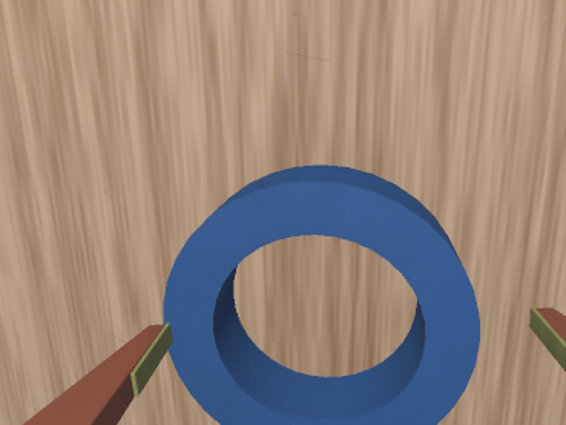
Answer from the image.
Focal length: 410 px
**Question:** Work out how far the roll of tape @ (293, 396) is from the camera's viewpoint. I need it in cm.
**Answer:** 16.5

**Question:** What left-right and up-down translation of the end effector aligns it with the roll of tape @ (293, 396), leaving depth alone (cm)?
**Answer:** left 2.1 and down 5.2

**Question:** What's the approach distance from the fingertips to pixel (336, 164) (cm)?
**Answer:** 4.1

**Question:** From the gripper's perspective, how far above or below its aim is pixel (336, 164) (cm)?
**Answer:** up 4.1

